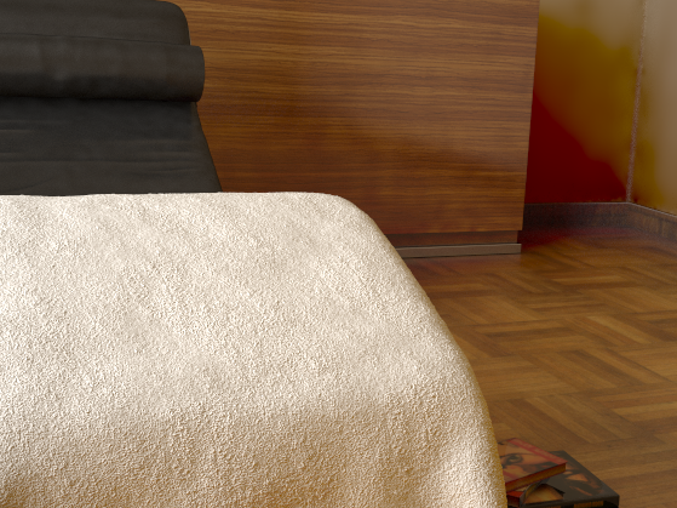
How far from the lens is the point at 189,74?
241 centimetres

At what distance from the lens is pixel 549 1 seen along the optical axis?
160 inches

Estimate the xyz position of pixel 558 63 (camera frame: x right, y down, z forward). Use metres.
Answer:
(0.87, -0.75, 4.15)

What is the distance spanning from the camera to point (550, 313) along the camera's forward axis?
118 inches

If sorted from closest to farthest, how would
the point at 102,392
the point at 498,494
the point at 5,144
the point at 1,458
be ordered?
the point at 1,458 < the point at 102,392 < the point at 498,494 < the point at 5,144

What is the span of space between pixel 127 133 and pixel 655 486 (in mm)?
1314

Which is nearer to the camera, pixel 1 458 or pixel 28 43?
pixel 1 458

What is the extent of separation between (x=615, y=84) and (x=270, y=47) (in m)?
1.69

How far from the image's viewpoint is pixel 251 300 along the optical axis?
135 centimetres

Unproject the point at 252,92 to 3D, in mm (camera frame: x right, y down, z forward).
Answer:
(-262, -493, 3267)

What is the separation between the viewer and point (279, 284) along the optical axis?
1.39m

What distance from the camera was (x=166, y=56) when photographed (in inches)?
94.3

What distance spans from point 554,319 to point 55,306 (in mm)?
1912

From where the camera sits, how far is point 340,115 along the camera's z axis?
11.1 ft

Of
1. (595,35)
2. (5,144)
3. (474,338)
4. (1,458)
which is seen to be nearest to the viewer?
(1,458)

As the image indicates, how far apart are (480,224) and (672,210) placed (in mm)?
975

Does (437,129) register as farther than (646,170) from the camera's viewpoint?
No

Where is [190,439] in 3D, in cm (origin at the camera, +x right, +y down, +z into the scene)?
(-15, 19, 117)

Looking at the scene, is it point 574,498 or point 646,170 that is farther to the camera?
point 646,170

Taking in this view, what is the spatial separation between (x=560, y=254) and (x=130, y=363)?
109 inches

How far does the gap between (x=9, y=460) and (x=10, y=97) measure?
1432mm

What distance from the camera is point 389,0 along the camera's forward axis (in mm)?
3361

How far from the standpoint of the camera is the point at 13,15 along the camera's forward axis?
242 cm
